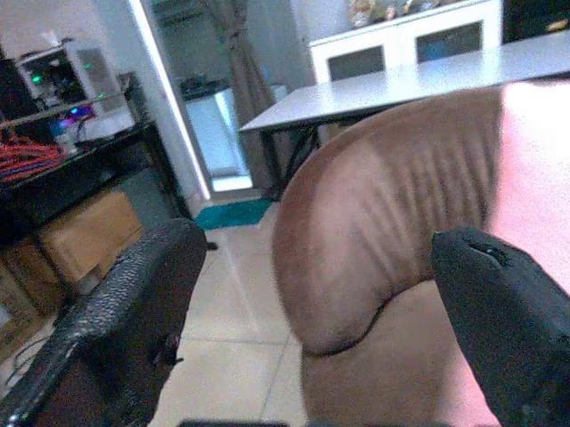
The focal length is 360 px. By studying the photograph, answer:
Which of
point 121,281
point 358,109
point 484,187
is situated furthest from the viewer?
point 358,109

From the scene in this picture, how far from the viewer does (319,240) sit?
652mm

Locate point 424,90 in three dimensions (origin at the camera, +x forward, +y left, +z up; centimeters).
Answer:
(95.3, -35.7, 32.7)

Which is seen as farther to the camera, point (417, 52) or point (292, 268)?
point (417, 52)

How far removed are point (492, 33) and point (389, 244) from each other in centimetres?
106.1

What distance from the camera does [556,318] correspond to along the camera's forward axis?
2.40 inches

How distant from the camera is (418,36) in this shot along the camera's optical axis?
4.567ft

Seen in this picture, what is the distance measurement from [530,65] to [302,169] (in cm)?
69.2

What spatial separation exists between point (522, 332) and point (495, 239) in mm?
25

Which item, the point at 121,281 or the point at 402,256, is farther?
the point at 402,256

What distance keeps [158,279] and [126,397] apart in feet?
0.070

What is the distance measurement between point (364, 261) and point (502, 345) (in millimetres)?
648

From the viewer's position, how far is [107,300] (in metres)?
0.063

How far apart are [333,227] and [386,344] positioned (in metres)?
0.238

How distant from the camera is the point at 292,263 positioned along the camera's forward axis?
64.2 centimetres

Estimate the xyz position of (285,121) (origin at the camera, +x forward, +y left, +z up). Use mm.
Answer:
(1014, 11, 259)

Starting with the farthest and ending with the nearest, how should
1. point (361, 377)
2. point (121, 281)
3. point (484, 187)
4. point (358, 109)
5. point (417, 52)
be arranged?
point (417, 52)
point (358, 109)
point (484, 187)
point (361, 377)
point (121, 281)

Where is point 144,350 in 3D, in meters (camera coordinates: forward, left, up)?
(0.068, 0.027, -0.026)

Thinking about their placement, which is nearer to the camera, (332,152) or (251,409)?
(332,152)

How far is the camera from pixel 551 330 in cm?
6.0

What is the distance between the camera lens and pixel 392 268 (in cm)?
76.1

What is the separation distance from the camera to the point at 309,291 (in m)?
0.632

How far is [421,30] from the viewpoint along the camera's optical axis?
1377 mm
